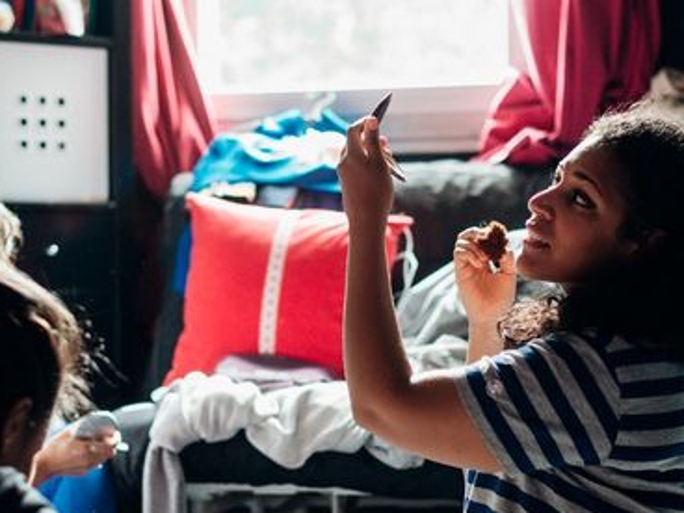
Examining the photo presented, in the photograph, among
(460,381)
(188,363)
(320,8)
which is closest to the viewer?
(460,381)

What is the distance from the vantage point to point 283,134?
3582 mm

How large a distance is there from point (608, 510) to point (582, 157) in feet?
1.19

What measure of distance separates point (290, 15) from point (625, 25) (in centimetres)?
91

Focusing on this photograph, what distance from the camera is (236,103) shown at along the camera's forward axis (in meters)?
3.88

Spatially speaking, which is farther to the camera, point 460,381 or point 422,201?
point 422,201

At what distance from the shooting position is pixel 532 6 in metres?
3.52

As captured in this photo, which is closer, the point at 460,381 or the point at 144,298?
the point at 460,381

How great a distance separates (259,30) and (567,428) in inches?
104

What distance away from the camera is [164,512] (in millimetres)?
2743

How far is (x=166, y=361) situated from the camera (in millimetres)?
3375

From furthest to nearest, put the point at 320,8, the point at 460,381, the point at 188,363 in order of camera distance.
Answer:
the point at 320,8, the point at 188,363, the point at 460,381

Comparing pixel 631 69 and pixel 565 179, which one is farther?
pixel 631 69

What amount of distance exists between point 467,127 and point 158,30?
768 mm

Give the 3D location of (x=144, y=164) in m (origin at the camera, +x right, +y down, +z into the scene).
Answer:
(-0.47, -0.22, 3.68)

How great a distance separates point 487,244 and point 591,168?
306 mm

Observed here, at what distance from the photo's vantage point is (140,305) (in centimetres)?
367

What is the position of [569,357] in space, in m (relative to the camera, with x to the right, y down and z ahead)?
(0.21, 0.09, 1.46)

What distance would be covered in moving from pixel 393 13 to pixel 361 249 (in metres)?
2.50

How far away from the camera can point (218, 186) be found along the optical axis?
3.40 meters

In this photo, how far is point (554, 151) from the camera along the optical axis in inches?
135

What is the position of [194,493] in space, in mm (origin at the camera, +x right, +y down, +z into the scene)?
(-271, 435, 2851)

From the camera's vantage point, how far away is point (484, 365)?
4.79ft
